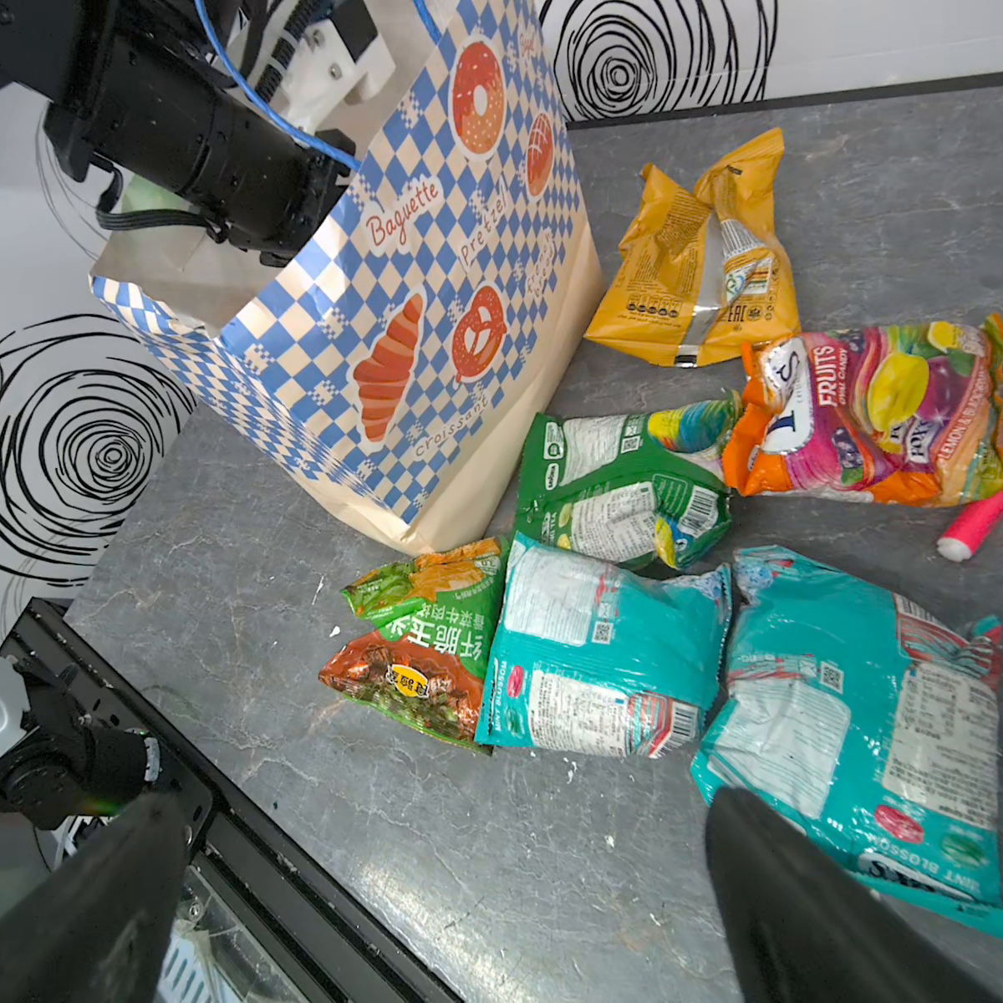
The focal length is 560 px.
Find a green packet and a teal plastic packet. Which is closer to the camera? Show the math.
Green packet: pixel (624, 492), depth ≈ 35.7 cm
Teal plastic packet: pixel (608, 642), depth ≈ 32.3 cm
Depths: 32.3 < 35.7
Answer: teal plastic packet
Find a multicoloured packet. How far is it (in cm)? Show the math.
Pixel: (870, 420)
Endpoints: (866, 328), (884, 502)
Size in pixels = sqrt((884 - 866)^2 + (502 - 328)^2) = 175 px
True size ≈ 10.4 cm
Depth = focal length * true size / size in pixels = 560 * 10.4 / 175 = 33.3 cm
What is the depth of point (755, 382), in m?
0.385
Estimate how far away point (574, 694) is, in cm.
32.1
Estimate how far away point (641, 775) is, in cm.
33.7
